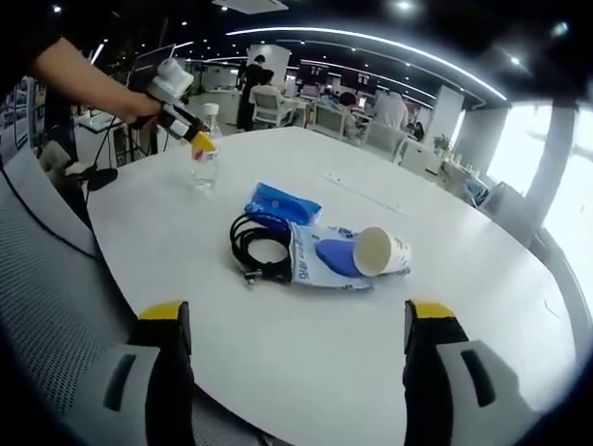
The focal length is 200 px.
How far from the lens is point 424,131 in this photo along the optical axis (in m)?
4.276

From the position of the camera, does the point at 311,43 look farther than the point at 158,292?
Yes

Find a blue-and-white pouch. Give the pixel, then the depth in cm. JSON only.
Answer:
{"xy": [324, 260], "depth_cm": 29.9}

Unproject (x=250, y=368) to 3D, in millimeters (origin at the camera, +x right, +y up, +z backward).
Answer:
(-47, -152, -170)

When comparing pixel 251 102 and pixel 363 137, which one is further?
pixel 251 102

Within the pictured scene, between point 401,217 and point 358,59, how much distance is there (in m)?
5.826

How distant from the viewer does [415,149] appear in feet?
8.165

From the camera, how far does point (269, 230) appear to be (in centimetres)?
34.4

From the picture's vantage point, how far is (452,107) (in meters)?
3.476

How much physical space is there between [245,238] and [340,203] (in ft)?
0.874

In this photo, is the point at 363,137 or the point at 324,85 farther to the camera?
the point at 324,85

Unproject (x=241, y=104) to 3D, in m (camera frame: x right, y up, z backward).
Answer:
(-1.011, 2.190, -3.214)

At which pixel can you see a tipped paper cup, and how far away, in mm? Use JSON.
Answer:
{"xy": [380, 250], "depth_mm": 268}

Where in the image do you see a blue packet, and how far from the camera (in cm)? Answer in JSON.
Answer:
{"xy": [284, 203], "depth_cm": 38.7}

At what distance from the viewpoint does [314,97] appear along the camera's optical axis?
3131mm

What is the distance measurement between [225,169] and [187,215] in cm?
22.1

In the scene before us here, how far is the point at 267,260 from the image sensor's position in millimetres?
300

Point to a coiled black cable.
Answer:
(259, 249)

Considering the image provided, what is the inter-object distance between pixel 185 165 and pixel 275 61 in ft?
19.728

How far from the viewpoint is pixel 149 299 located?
195mm

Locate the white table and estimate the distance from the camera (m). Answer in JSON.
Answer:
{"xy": [302, 345], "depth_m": 0.203}

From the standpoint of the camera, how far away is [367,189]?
1.980ft
